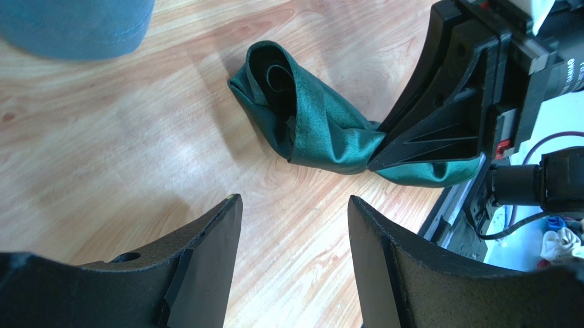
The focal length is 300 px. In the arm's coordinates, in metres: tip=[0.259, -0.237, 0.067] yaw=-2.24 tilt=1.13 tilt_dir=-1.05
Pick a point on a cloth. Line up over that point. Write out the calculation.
Cloth: at (319, 133)
Going straight down, the gripper lands at: (238, 204)
Offset right in the image ≈ 0.024 m
Offset up in the image ≈ 0.042 m
Image right, in the arm's axes = (cos(yaw), sin(yaw)) = (cos(-2.24), sin(-2.24)) = (-0.620, -0.784)
Image up, in the arm's axes = (-sin(yaw), cos(yaw)) = (0.784, -0.620)
Move = offset right × image right + offset up × image up = 0.024 × (-0.620, -0.784) + 0.042 × (0.784, -0.620) = (0.018, -0.045) m
Target = tip + move = (0.259, -0.237) + (0.018, -0.045) = (0.277, -0.282) m
Length of the move = √(0.018² + (-0.045)²) = 0.048 m
Lined up to begin with (within 0.02 m)? 0.048 ≥ 0.02, so no
